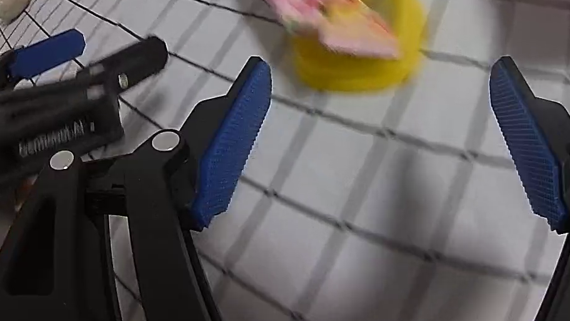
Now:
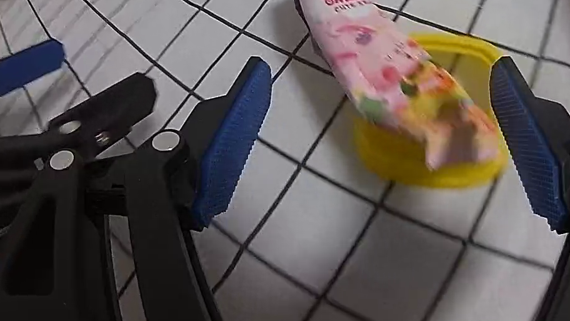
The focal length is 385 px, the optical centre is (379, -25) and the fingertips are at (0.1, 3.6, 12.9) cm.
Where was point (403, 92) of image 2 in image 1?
[320, 12]
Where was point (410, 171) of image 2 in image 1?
[335, 78]
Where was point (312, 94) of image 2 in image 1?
[264, 39]
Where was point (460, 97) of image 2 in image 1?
[362, 8]
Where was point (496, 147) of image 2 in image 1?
[398, 49]
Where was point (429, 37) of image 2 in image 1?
out of view
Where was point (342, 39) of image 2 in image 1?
out of view
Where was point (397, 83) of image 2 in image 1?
[315, 6]
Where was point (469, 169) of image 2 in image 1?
[380, 71]
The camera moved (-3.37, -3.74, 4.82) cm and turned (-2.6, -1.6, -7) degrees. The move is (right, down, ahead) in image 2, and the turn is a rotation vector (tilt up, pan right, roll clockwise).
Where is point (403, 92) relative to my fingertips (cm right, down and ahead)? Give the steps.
Same point in image 1: (320, 12)
Lens distortion: small
Without the rotation = (320, 12) rotated by (2.6, 1.6, 7) degrees = (328, -12)
Parallax in y = -12 - 92 = -104 px
Pixels from centre = -12 - (-25) = 13 px
Depth = (focal length * move down - pixels from centre * move ahead) / parallax = (385 * (-3.74) - 13 * 4.82) / (-104) = (-1439.9 - 62.66) / (-104) = -1502.56 / (-104) = 14.4 cm
Right of the camera = (x - centre x) * depth / focal length = (403 - 379) * 14.4 / 385 = 0.9 cm
Down from the camera = (y - centre y) * depth / focal length = (92 - (-25)) * 14.4 / 385 = 4.4 cm
Offset = (right, down, depth) - fingertips = (0.9, 4.4, 14.4) - (0.1, 3.6, 12.9) = (0.8, 0.8, 1.5) cm
Between the fingers? maybe
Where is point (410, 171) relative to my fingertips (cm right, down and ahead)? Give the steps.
Same point in image 1: (335, 78)
Lens distortion: too large to triangulate
Depth ≈ 13.8 cm
Right of the camera ≈ 1.2 cm
Down from the camera ≈ 7.8 cm
Offset = (right, down, depth) - fingertips = (1.2, 7.8, 13.8) - (0.1, 3.6, 12.9) = (1.1, 4.2, 0.9) cm
Between the fingers? no
